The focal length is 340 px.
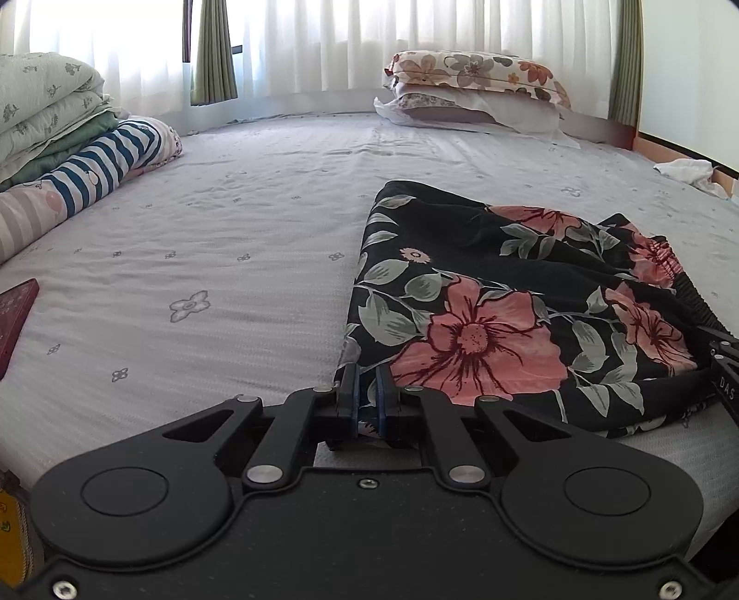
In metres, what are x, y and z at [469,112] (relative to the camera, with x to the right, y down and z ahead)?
(0.364, -0.650, 1.100)

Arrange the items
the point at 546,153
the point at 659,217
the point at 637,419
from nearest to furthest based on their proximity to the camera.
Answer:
the point at 637,419, the point at 659,217, the point at 546,153

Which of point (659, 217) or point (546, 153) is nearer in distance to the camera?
point (659, 217)

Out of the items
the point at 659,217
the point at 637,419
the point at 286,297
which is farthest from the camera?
the point at 659,217

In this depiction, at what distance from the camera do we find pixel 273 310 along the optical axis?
221 millimetres

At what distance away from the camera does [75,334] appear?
188 millimetres

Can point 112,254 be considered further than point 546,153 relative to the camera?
No

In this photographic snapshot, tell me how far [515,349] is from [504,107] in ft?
4.02

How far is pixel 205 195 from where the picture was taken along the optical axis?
0.45 meters

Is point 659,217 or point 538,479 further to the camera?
point 659,217

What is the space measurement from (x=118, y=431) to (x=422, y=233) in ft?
0.83

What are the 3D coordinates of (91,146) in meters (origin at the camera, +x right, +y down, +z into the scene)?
(-0.609, -0.316, 0.520)

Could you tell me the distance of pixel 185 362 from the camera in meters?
0.18

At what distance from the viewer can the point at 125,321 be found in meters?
0.21

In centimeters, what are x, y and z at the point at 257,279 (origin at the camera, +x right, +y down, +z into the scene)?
(-8.6, -0.8, 25.4)

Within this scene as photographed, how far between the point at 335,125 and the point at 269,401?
120.8 cm

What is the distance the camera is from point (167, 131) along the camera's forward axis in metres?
0.77

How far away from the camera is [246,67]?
140.2 centimetres

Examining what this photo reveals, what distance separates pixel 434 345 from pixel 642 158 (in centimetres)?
162.8

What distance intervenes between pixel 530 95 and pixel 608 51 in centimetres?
90.5

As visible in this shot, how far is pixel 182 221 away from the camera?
14.40 inches

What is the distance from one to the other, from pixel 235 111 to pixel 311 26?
1.991 feet

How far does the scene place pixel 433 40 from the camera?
4.350 ft
